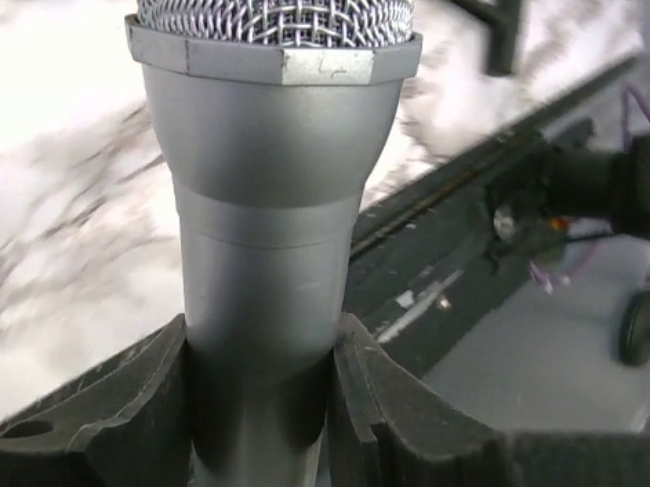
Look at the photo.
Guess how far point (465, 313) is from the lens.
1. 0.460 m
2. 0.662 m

1

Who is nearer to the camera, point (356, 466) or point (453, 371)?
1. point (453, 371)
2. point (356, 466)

2

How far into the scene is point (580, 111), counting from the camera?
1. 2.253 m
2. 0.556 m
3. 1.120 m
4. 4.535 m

2

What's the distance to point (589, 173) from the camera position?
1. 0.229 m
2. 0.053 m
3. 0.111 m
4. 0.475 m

4

